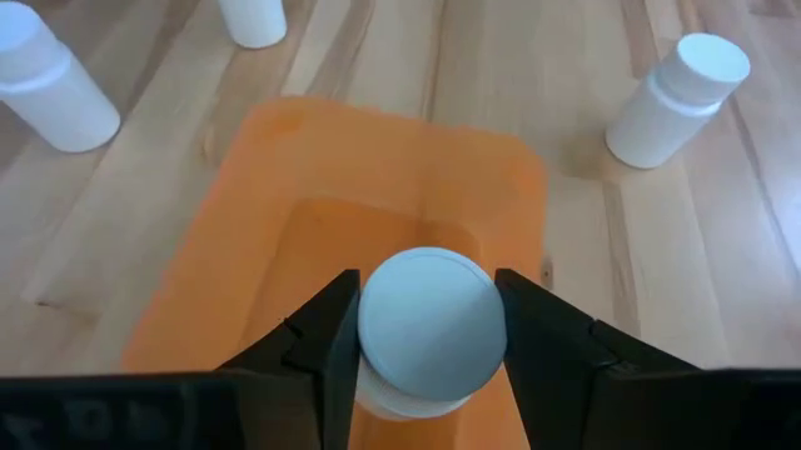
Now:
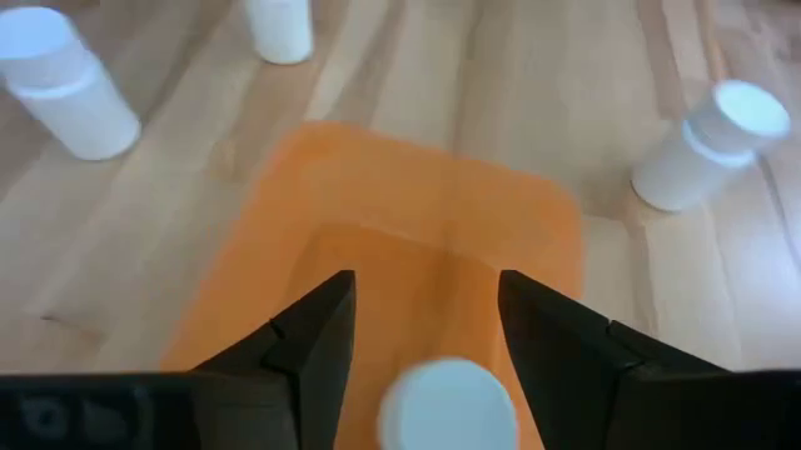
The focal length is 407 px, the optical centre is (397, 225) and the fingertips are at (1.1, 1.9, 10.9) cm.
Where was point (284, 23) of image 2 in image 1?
[256, 9]
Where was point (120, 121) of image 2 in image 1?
[101, 114]
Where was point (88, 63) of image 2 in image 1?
[60, 56]
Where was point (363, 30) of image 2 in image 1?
[336, 8]
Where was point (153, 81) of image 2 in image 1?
[131, 73]
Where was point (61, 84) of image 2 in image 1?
[35, 77]
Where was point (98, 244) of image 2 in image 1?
[85, 232]
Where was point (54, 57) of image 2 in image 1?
[23, 51]
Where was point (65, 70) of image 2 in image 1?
[38, 64]
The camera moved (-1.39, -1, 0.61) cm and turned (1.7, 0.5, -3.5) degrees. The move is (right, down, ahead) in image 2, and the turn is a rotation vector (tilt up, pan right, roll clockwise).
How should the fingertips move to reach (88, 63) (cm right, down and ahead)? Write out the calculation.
Match in image 1: (60, 56)
Lens distortion: small
Corrected for the turn = (60, 56) rotated by (-1.7, -0.5, 3.5) degrees = (69, 49)
Parallax in x = 69 - 88 = -19 px
Pixels from centre = 69 - 397 = -328 px
Depth = (focal length * move right - pixels from centre * move ahead) / parallax = (407 * (-1.39) - (-328) * 0.61) / (-19) = (-565.73 - (-200.08)) / (-19) = -365.65 / (-19) = 19.2 cm
Right of the camera ~ -14.8 cm
Down from the camera ~ -7.8 cm
From the fingertips = (right, down, depth) - fingertips = (-14.8, -7.8, 19.2) - (1.1, 1.9, 10.9) = (-15.9, -9.7, 8.3) cm
If I closed now, would that point be between the fingertips? no
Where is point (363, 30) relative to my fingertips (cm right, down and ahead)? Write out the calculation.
Match in image 1: (336, 8)
Lens distortion: small
Corrected for the turn = (336, 8) rotated by (-1.7, -0.5, 3.5) degrees = (346, 20)
Parallax in x = 346 - 363 = -17 px
Pixels from centre = 346 - 397 = -51 px
Depth = (focal length * move right - pixels from centre * move ahead) / parallax = (407 * (-1.39) - (-51) * 0.61) / (-17) = (-565.73 - (-31.11)) / (-17) = -534.62 / (-17) = 31.4 cm
Right of the camera = (x - centre x) * depth / focal length = (363 - 397) * 31.4 / 407 = -2.6 cm
Down from the camera = (y - centre y) * depth / focal length = (30 - 225) * 31.4 / 407 = -15.0 cm
From the fingertips = (right, down, depth) - fingertips = (-2.6, -15.0, 31.4) - (1.1, 1.9, 10.9) = (-3.7, -16.9, 20.5) cm
If I closed now, would that point be between the fingertips? no
